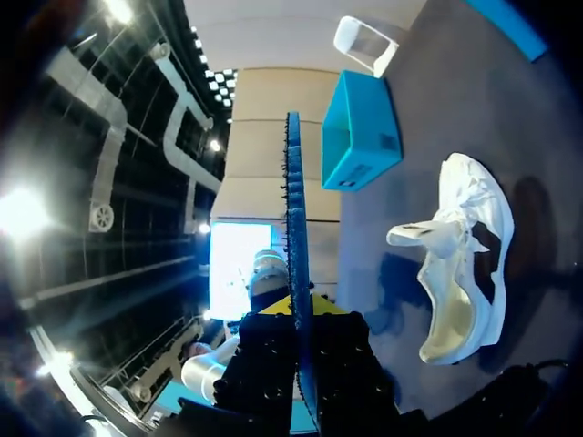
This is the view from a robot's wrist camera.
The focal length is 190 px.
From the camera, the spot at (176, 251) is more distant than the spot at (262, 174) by 2.1 metres.
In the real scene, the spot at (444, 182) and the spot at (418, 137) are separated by 0.2 metres, point to point.
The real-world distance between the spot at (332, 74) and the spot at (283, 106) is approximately 0.9 metres.
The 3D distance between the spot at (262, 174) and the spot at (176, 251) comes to 4.0 metres.
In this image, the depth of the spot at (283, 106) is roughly 2.2 metres.
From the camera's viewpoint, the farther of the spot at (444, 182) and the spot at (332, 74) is the spot at (332, 74).
